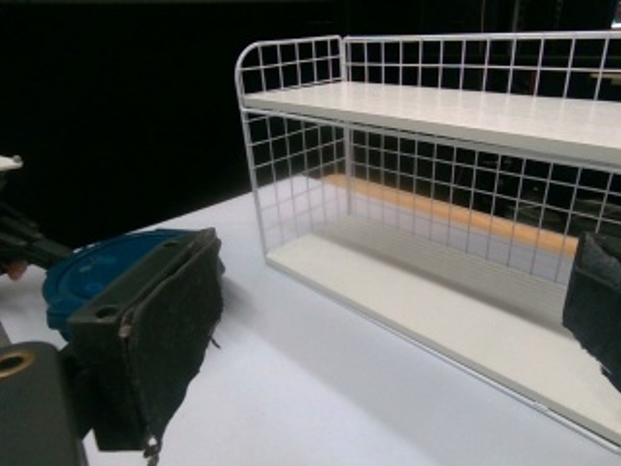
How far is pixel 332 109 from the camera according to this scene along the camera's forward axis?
0.350 meters

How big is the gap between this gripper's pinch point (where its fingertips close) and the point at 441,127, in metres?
0.199

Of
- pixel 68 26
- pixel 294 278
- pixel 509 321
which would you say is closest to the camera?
pixel 509 321

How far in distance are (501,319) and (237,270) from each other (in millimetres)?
304

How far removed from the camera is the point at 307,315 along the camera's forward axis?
0.428 metres

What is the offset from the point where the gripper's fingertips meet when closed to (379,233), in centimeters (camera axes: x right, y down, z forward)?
(7.2, -0.5, 43.6)

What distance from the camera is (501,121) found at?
278 millimetres

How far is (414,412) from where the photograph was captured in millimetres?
310

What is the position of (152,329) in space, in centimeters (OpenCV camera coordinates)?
(-2.5, 1.5, 7.0)

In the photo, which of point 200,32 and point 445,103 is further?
point 200,32

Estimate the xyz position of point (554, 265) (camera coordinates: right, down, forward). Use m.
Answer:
(0.282, 0.037, 0.463)

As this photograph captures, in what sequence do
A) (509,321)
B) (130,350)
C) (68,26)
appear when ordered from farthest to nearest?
1. (68,26)
2. (509,321)
3. (130,350)

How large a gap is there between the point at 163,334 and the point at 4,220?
481 mm

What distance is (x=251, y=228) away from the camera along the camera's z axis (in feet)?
2.048

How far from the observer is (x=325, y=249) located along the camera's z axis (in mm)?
520

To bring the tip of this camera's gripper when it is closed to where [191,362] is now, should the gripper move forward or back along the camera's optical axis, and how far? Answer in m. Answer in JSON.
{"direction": "back", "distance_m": 0.028}

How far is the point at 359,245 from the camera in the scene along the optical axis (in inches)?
20.56

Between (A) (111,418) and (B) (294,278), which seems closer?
(A) (111,418)

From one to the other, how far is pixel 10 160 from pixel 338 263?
355mm

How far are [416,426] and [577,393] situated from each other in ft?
0.397

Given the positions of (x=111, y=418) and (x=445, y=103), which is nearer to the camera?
(x=111, y=418)

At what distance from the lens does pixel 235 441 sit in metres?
0.305

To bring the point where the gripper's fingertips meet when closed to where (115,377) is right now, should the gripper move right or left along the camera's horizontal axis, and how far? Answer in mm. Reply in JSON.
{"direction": "left", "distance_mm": 49}

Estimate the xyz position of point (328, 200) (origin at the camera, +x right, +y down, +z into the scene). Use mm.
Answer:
(32, -52, 682)

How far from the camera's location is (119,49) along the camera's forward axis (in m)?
1.077

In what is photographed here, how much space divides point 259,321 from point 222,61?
3.354 ft

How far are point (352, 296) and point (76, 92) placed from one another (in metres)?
0.934
